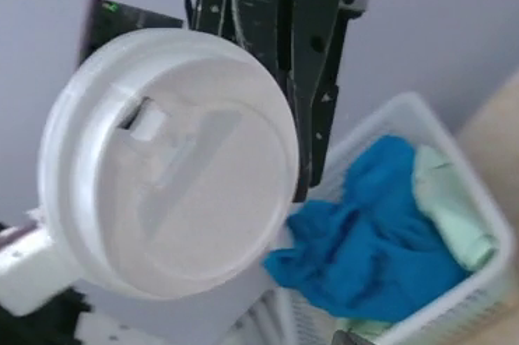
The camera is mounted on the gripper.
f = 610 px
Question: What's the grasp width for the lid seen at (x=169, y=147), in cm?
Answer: 8.6

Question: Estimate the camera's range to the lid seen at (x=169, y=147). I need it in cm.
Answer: 18.1

